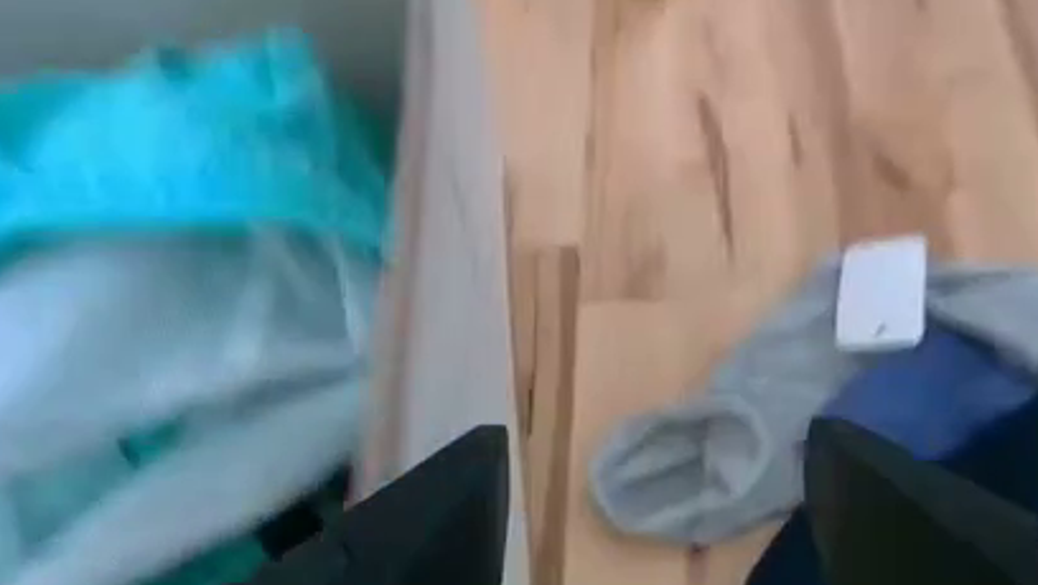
**Question:** Would a ruler show the white tag at (881, 296) as wider than 1 centimetre?
**Answer:** Yes.

